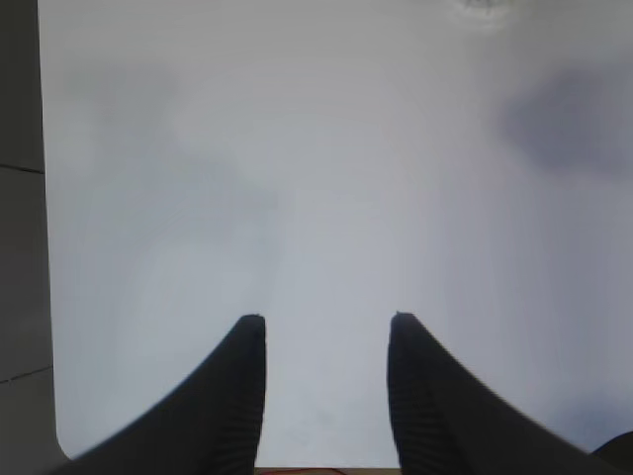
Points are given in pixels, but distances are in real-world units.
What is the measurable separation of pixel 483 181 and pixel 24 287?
390 millimetres

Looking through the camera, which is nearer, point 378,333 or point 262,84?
point 378,333

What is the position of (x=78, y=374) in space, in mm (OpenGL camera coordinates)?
(-199, -127, -410)

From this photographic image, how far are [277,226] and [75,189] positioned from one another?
18.5cm

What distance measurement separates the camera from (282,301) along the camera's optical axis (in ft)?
1.223

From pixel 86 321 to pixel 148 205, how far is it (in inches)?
4.37

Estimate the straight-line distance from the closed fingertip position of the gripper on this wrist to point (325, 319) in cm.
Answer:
24.7

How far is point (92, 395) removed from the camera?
0.406 meters

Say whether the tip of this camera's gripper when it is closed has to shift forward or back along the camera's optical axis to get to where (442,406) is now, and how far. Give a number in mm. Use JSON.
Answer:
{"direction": "back", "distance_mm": 42}

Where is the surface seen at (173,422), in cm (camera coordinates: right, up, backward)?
(-2.2, -3.0, -7.4)

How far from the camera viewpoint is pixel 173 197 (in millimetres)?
400

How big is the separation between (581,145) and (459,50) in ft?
0.351

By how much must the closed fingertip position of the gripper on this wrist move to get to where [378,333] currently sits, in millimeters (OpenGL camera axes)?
(43, -50, -234)

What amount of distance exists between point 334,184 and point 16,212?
0.283 metres

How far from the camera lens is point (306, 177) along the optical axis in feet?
1.231

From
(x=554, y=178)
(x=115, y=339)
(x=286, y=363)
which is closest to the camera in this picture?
(x=554, y=178)

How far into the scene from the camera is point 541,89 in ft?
1.115

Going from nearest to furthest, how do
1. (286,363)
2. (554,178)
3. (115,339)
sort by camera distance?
1. (554,178)
2. (286,363)
3. (115,339)

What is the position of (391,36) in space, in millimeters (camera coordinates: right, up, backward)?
(56, 139, -367)

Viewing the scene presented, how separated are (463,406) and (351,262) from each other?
28.4 centimetres

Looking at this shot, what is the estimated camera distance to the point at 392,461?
346 mm

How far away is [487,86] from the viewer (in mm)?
349

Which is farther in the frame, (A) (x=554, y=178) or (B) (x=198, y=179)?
(B) (x=198, y=179)

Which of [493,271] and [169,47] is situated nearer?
[493,271]

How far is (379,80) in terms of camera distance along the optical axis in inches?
14.45

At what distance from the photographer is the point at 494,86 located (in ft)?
1.140

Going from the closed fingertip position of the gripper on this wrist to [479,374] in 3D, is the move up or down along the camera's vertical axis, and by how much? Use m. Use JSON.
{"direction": "down", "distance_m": 0.073}
